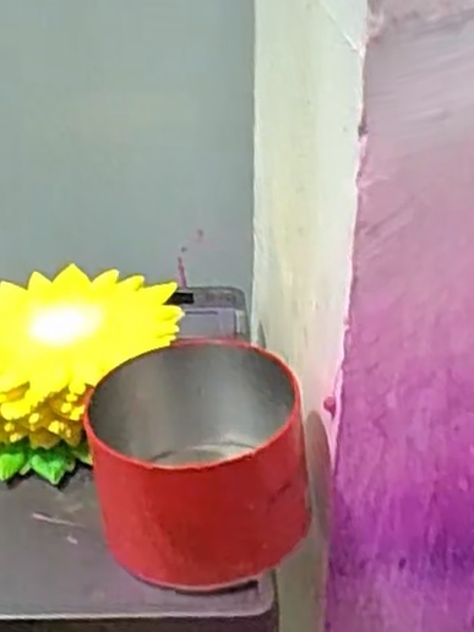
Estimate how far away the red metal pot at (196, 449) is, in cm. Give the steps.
Endpoints: (196, 338), (196, 590)
Physical size ≈ 15.7 cm
Size in the image = 590 - 338 = 252 px
Focal length ≈ 910 px
Distance = focal length × physical size / size in the image = 910 × 15.7 / 252 = 56.7 cm
